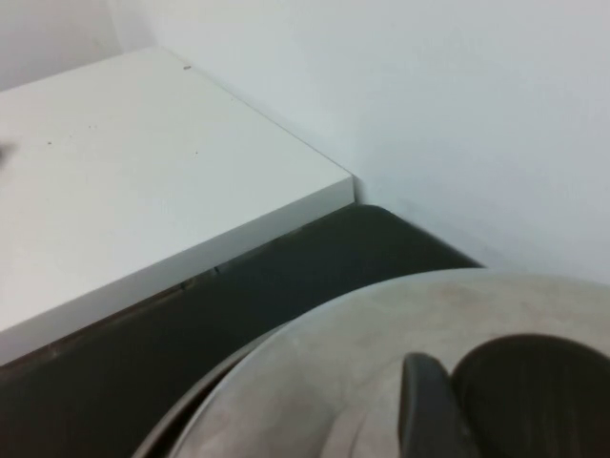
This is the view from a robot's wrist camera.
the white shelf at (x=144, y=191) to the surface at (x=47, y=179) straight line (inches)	5.3
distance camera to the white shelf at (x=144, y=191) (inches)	25.1
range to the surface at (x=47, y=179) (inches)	26.9
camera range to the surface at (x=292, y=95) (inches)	26.5
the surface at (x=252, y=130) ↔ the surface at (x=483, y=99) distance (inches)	14.3
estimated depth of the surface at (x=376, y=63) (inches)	20.3
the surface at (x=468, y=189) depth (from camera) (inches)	18.9
